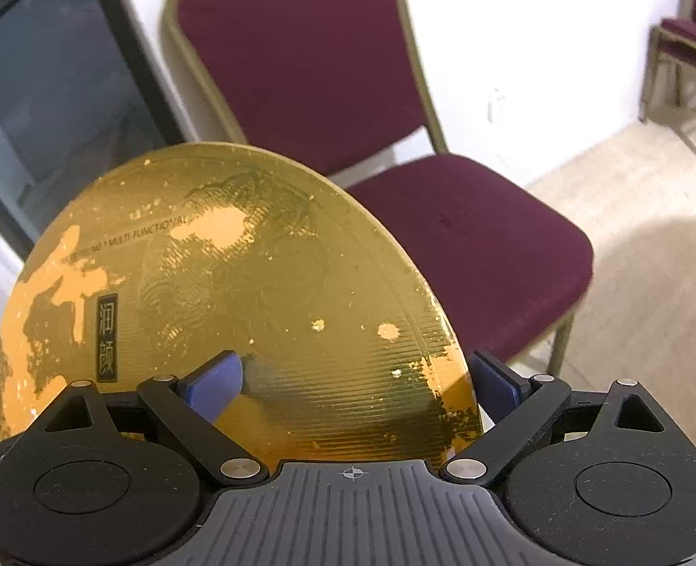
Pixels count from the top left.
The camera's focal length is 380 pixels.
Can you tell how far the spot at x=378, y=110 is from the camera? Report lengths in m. 0.627 meters.
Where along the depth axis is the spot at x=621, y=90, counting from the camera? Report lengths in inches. 45.3 inches.
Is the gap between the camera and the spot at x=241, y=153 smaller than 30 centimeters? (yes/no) Yes.
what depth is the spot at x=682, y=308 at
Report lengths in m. 0.783 meters.
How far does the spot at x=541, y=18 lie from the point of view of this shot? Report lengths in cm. 79.5 centimeters.
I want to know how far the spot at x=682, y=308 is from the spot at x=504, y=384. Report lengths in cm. 114.3 centimeters.
